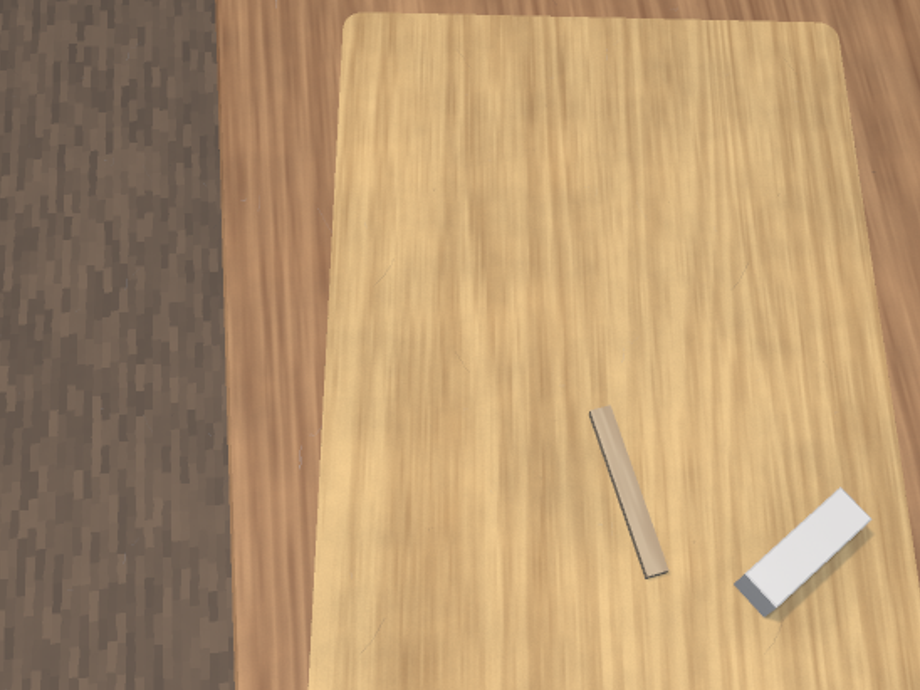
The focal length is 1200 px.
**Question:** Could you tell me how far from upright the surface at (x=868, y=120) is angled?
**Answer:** about 90°

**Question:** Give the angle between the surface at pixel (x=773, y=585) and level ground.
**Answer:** about 1°

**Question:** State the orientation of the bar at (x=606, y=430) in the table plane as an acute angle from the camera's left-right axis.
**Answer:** about 74°

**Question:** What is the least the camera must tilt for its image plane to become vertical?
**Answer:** about 67°

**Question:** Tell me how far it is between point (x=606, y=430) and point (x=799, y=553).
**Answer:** about 11.2 centimeters

